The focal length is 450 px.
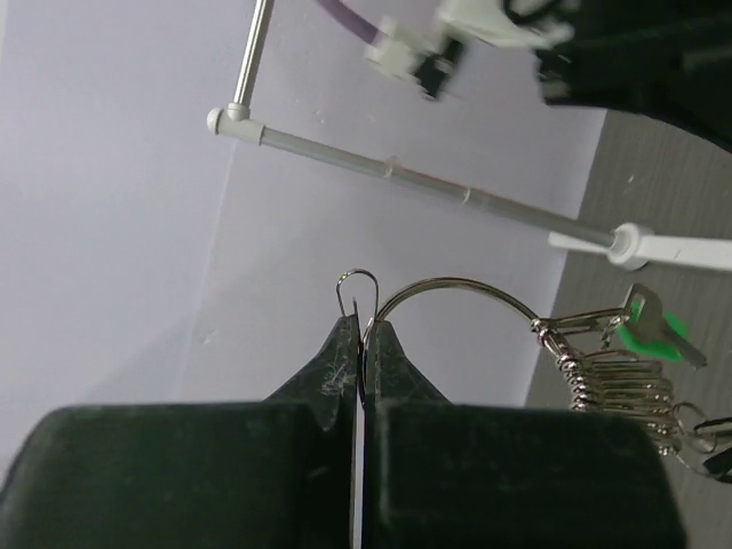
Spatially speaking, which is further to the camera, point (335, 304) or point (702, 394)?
point (335, 304)

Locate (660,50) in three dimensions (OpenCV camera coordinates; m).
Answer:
(0.101, -0.077, 0.151)

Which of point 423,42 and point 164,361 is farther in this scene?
point 164,361

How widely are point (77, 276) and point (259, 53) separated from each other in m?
0.47

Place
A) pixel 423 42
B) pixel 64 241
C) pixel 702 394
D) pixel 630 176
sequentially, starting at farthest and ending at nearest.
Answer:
pixel 64 241 > pixel 630 176 > pixel 702 394 > pixel 423 42

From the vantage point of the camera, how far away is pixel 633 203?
2.073 ft

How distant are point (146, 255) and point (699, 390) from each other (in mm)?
764

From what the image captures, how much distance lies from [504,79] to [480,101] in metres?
0.06

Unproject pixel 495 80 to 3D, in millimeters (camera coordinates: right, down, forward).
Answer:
(215, -326, 740)

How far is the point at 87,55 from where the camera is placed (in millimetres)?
670

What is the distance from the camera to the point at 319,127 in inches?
28.29

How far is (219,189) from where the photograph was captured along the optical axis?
0.71 m

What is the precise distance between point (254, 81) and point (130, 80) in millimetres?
305

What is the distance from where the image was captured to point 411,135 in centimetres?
73.6

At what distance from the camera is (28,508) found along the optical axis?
0.100 ft

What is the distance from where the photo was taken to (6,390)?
721 millimetres

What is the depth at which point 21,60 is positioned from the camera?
2.168ft
